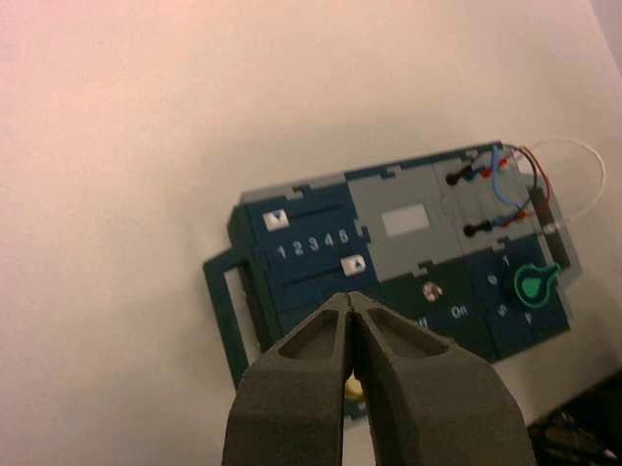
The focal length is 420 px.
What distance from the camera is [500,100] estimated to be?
580mm

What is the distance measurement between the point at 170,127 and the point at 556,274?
423mm

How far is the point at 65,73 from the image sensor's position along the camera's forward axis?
42.7 cm

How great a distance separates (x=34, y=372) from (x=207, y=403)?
147 mm

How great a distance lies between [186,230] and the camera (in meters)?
0.421

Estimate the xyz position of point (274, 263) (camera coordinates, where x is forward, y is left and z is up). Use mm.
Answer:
(364, 31, -26)

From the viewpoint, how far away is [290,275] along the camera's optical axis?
36.4 cm

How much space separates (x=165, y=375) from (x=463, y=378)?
35.9cm

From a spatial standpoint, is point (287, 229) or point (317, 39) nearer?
point (287, 229)

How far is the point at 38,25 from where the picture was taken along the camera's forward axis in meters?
0.430

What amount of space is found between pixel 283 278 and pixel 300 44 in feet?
1.004

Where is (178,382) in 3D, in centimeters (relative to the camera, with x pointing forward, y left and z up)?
(38.6, 12.1, -13.7)

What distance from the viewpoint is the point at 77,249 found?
15.41 inches

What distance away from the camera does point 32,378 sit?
14.04 inches

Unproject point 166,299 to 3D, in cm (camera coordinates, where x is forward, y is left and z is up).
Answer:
(40.0, 13.6, -6.3)

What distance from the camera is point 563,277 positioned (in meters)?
0.440

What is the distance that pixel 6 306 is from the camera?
1.195 feet

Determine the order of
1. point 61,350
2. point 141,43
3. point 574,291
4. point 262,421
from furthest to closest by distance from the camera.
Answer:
point 574,291, point 141,43, point 61,350, point 262,421

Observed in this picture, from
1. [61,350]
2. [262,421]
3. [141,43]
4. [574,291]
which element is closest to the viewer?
[262,421]

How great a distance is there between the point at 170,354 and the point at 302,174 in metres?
0.231

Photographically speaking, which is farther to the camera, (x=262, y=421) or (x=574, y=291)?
(x=574, y=291)

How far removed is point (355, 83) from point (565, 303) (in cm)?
34.6
